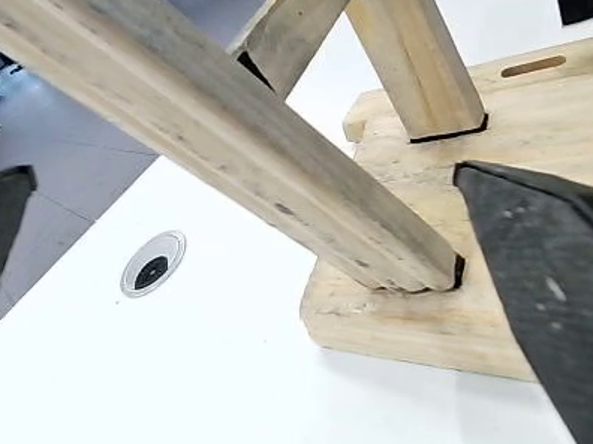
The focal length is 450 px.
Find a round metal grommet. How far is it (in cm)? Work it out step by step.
Location: (156, 259)
Edge pixels: (127, 295), (180, 232)
Apparent size = √((180 − 127)² + (295 − 232)²) = 82 px
True size ≈ 6.5 cm
Depth = focal length × true size ÷ apparent size = 450 × 6.5 ÷ 82 = 35.7 cm
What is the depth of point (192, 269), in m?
0.338
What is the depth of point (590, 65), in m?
0.213
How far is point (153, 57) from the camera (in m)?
0.092
